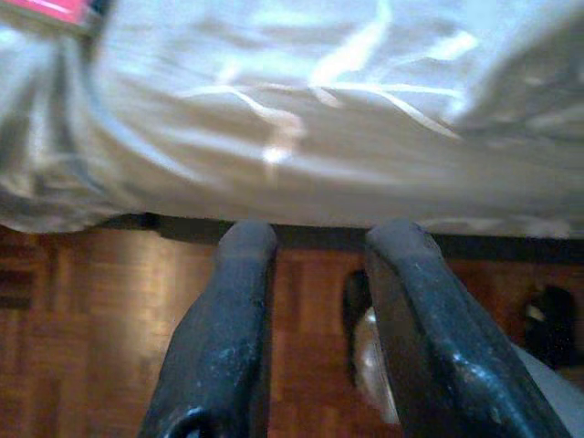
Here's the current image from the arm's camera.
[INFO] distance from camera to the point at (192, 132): 11in
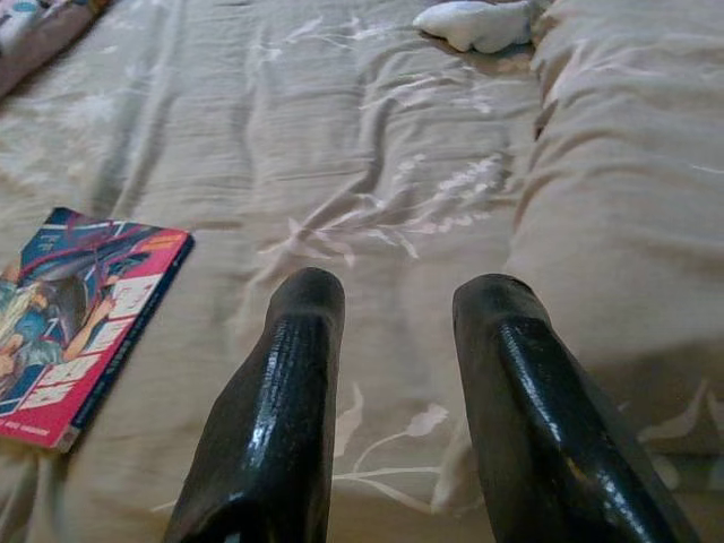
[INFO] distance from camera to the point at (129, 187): 20in
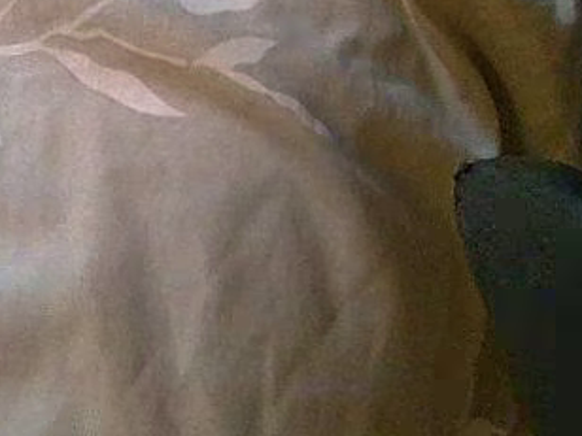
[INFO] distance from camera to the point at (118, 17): 7in
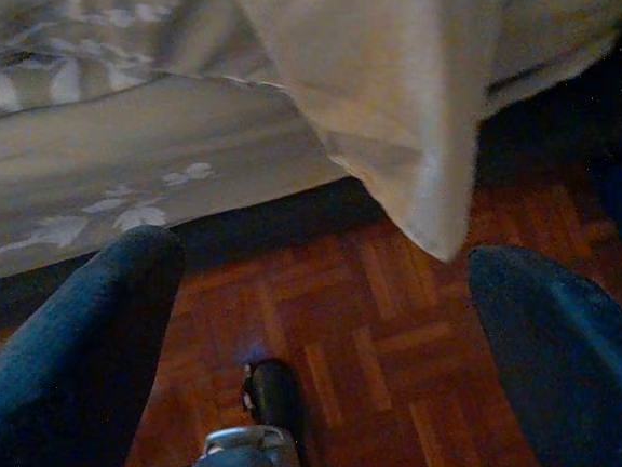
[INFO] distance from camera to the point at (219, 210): 19in
